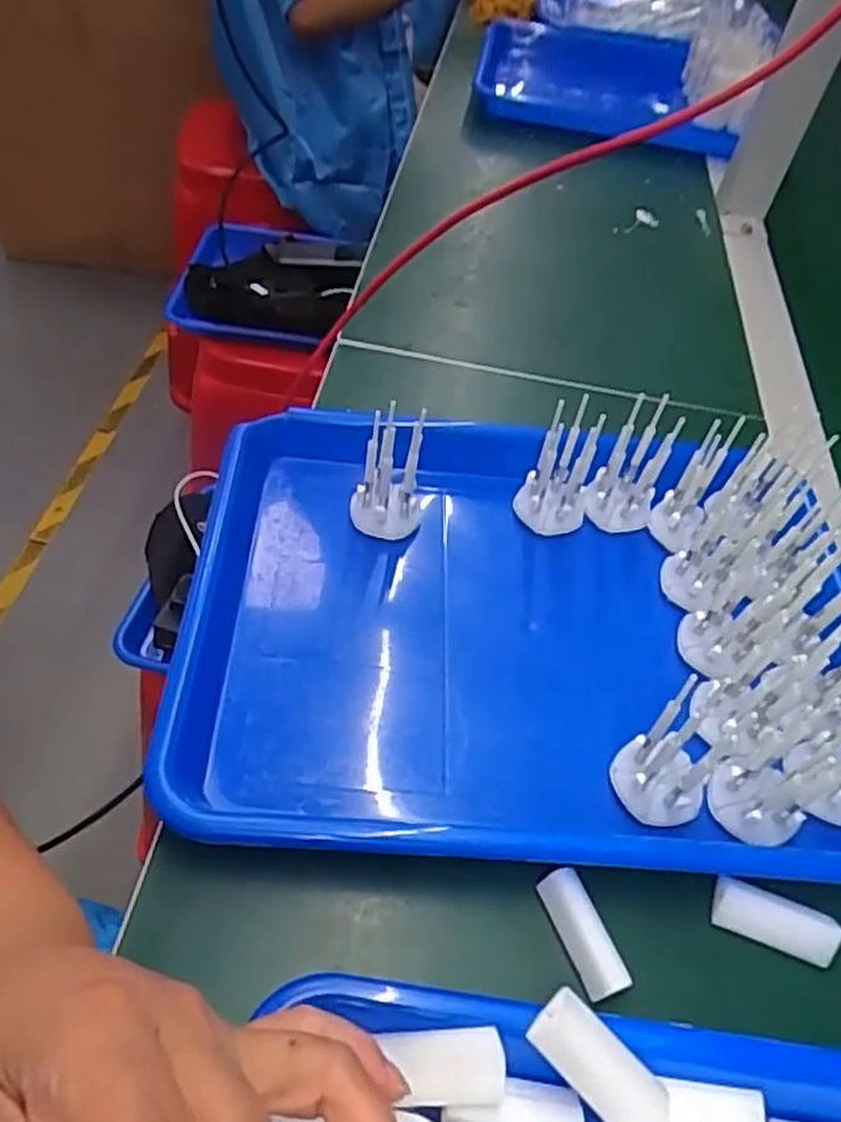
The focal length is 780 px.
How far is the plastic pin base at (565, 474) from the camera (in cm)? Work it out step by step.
Edges: (588, 395), (527, 527)
True span: about 7.9 cm
Apparent span = sqrt((588 - 527)^2 + (527 - 395)^2) = 145 px
Depth = focal length * true span / apparent span = 780 * 7.9 / 145 = 42.5 cm
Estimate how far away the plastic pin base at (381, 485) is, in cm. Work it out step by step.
Edges: (422, 410), (387, 541)
True span: about 7.1 cm
Apparent span = sqrt((422 - 387)^2 + (541 - 410)^2) = 136 px
Depth = focal length * true span / apparent span = 780 * 7.1 / 136 = 40.7 cm
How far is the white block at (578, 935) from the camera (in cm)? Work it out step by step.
Edges: (550, 872), (613, 996)
True span: about 5.3 cm
Apparent span = sqrt((613 - 550)^2 + (996 - 872)^2) = 139 px
Depth = focal length * true span / apparent span = 780 * 5.3 / 139 = 29.7 cm
